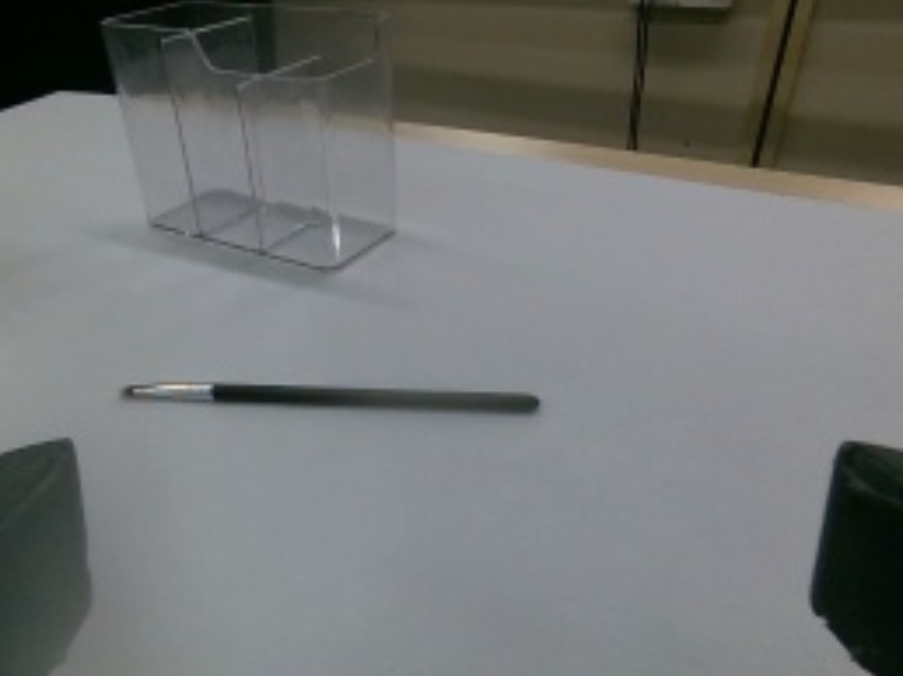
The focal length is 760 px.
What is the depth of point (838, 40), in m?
1.260
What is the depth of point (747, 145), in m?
1.402
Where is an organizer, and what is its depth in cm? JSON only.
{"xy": [253, 138], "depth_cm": 33.0}
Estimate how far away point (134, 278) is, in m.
0.360
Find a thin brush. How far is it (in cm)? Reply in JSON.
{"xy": [330, 401], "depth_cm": 27.0}
